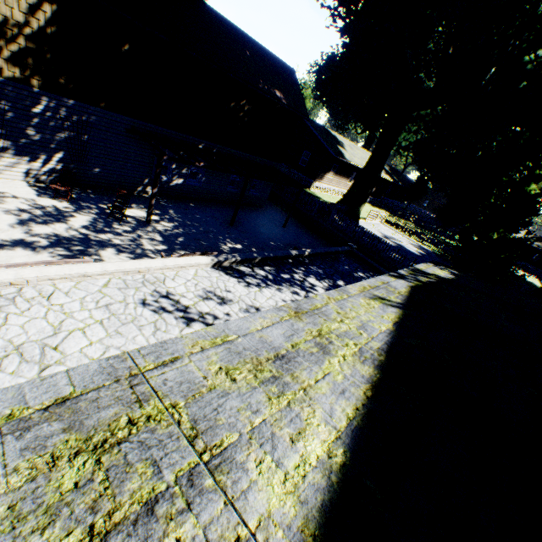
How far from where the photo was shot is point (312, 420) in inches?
72.4

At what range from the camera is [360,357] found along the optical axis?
2686 mm

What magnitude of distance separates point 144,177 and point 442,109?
20.1 m

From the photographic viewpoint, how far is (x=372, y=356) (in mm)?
2754

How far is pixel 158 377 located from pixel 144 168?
14.4 m

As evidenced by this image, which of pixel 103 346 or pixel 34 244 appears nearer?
pixel 103 346

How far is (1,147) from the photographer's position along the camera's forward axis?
9.96m

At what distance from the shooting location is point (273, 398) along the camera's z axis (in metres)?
1.93

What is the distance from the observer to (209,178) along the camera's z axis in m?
16.5

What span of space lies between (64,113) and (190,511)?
14064 mm

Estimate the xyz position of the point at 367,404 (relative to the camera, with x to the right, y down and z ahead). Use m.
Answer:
(0.76, 1.04, 2.11)

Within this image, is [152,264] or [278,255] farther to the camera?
[278,255]

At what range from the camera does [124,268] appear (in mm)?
6941

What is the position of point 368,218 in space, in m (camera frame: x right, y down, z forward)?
(10.46, -5.57, 28.97)

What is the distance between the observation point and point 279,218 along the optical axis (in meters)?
20.8

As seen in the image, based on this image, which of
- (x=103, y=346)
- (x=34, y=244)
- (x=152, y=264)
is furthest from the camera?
(x=34, y=244)

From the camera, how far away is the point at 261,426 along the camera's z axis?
170cm

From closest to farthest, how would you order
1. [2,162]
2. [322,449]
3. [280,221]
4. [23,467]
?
[23,467] < [322,449] < [2,162] < [280,221]

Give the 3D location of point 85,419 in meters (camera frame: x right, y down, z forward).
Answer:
(-1.00, 0.80, 1.47)

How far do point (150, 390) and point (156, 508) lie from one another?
26.2 inches

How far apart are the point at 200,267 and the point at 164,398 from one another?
23.9 ft

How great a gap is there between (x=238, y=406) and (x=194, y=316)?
5.37 metres

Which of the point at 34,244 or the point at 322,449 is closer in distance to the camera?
the point at 322,449
